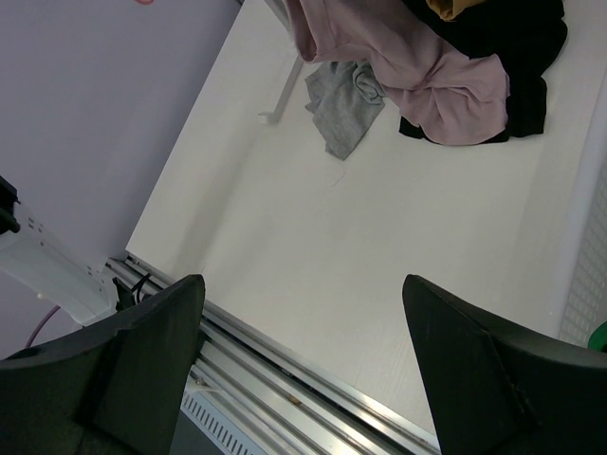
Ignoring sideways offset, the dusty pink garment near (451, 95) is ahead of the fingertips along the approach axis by 36cm.
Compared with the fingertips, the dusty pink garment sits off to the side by 19cm to the right.
